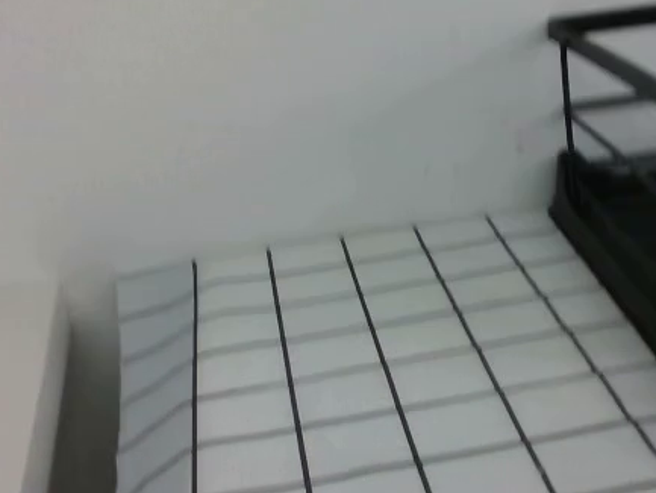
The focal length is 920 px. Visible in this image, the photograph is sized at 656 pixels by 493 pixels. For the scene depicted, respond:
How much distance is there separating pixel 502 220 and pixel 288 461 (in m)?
0.220

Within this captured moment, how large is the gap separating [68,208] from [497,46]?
0.235m

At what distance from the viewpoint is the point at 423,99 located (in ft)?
1.588

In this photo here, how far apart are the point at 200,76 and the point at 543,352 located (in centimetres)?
21.2

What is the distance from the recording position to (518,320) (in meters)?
0.434

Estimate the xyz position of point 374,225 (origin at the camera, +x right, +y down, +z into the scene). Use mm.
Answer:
(26, -12, 515)

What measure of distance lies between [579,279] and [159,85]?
22.9cm

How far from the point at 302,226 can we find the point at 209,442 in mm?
164

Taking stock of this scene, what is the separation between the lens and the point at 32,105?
17.94 inches

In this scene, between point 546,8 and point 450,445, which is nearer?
point 450,445

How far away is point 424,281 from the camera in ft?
1.548

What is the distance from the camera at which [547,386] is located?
0.389m

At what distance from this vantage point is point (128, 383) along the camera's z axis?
430 mm

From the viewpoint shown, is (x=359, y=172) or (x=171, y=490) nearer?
(x=171, y=490)

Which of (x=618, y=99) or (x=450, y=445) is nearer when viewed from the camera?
(x=450, y=445)

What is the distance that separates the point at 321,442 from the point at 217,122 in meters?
0.183

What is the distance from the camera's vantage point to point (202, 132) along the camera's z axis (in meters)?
0.475

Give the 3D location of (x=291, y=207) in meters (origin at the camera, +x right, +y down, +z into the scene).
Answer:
(-0.020, -0.021, 0.501)

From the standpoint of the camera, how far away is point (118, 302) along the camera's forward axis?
487 millimetres

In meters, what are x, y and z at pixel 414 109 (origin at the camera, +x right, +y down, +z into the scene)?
(0.045, -0.071, 0.486)

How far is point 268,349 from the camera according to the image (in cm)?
43.1
